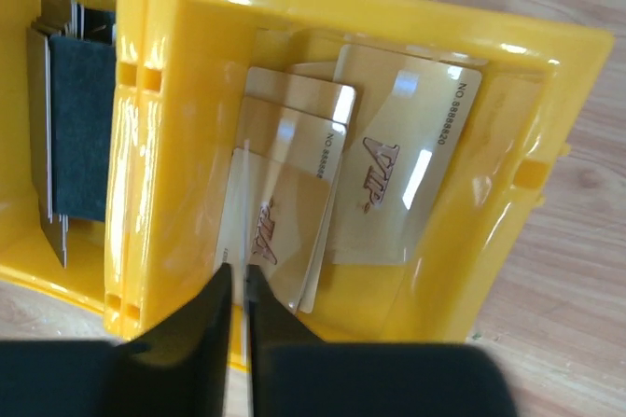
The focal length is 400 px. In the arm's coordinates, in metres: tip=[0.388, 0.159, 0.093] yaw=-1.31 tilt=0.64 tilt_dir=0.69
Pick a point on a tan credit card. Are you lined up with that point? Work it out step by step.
Tan credit card: at (416, 90)
Where the gripper would land, going straight down: (276, 232)
Error right in the picture ~ 0.057 m
Error up in the picture ~ 0.066 m
Picture right, in the arm's axes = (cos(yaw), sin(yaw)) = (cos(-1.31), sin(-1.31)) = (0.258, -0.966)
Picture up, in the arm's axes = (-sin(yaw), cos(yaw)) = (0.966, 0.258)
Move = error right * picture right + error up * picture up = 0.057 * (0.258, -0.966) + 0.066 * (0.966, 0.258) = (0.078, -0.038) m
Target = tip + move = (0.388, 0.159) + (0.078, -0.038) = (0.466, 0.121) m
Length of the move = sqrt(0.078**2 + (-0.038)**2) = 0.087 m
Lined up (within 0.02 m)? 0.087 >= 0.02, so no
